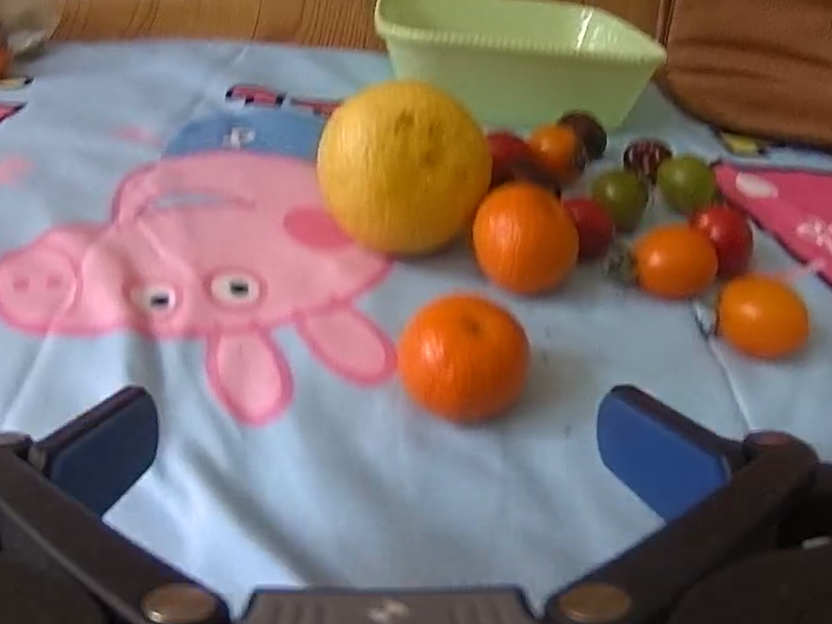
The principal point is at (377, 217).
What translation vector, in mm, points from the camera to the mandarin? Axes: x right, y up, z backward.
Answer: [21, -35, -191]
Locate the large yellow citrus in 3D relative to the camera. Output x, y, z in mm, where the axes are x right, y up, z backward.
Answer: [6, 22, -247]
